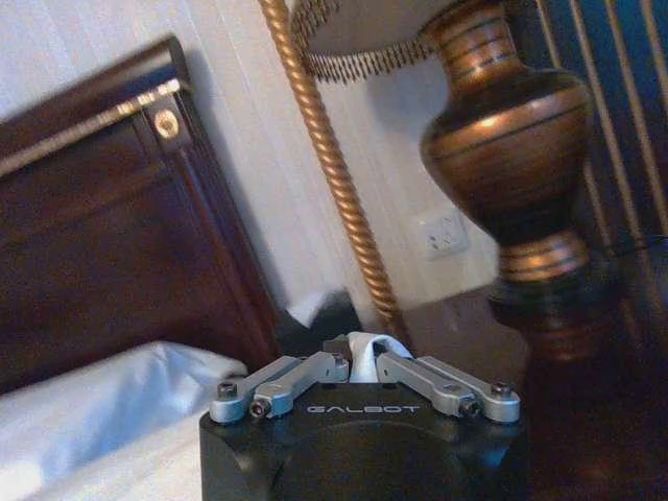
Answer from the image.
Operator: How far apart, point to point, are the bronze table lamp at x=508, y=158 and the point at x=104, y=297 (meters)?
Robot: 0.785 m
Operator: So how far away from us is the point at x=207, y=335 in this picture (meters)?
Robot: 0.815 m
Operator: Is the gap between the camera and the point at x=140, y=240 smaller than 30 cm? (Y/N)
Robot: N
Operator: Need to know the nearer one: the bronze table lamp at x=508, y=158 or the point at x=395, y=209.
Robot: the bronze table lamp at x=508, y=158
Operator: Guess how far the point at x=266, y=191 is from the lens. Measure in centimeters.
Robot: 78.5 cm
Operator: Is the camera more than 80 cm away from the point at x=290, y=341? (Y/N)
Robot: N
